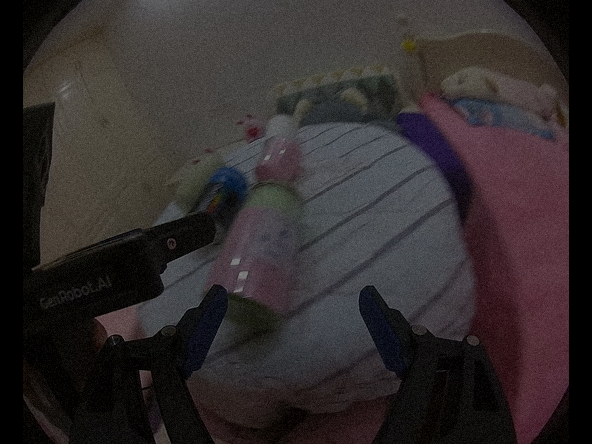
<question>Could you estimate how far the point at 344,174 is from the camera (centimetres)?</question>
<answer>28.4</answer>
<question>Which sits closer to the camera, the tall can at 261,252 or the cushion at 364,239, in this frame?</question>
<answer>tall can</answer>
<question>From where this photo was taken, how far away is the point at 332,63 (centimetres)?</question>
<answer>86.5</answer>
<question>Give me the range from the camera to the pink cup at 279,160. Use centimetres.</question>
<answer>28.7</answer>
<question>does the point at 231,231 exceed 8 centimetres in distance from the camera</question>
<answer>Yep</answer>
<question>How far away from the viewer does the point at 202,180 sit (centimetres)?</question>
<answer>32.8</answer>
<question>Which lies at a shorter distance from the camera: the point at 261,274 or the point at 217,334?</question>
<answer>point at 261,274</answer>
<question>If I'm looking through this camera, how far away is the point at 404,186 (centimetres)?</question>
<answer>22.5</answer>
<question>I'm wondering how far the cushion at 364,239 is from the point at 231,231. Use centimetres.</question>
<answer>12.5</answer>
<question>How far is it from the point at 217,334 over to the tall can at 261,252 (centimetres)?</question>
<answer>9.8</answer>
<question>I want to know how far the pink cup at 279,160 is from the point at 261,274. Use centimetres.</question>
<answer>19.5</answer>
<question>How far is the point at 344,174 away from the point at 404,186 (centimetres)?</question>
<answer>8.9</answer>
